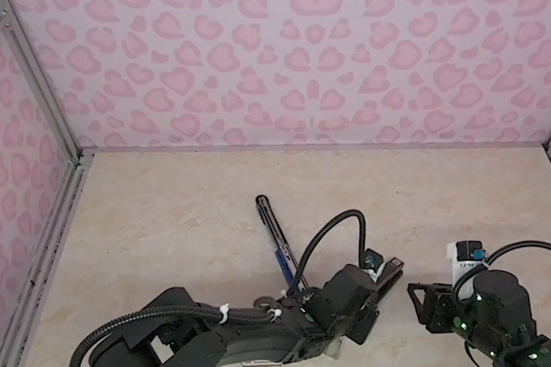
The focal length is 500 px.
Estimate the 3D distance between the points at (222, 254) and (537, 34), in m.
0.795
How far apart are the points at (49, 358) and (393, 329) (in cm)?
62.6
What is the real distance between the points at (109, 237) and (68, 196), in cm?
18.8
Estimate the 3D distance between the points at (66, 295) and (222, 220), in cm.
34.3
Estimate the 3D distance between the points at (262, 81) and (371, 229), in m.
0.405
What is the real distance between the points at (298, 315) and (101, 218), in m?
0.610
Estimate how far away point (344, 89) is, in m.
1.135
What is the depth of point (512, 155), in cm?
121.9
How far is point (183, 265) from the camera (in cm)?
102.9
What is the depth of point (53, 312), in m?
0.964
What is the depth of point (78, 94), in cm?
113.0
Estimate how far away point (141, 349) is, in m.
0.514
